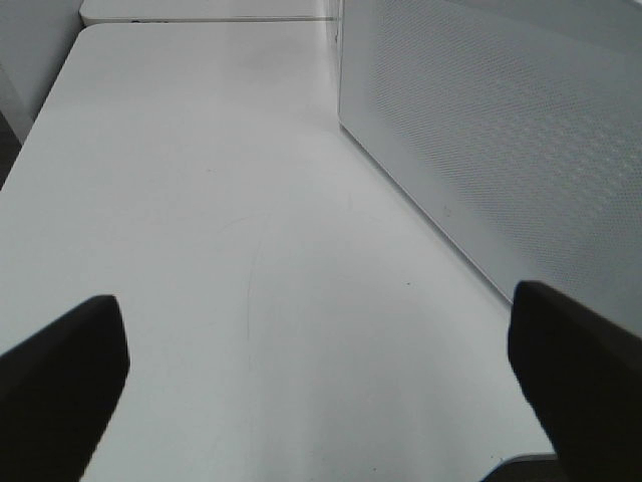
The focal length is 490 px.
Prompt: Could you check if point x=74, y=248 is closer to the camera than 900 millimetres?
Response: yep

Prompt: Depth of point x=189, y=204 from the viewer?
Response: 474 millimetres

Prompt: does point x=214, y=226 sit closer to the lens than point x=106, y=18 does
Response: yep

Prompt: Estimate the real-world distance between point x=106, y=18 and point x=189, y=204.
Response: 388 millimetres

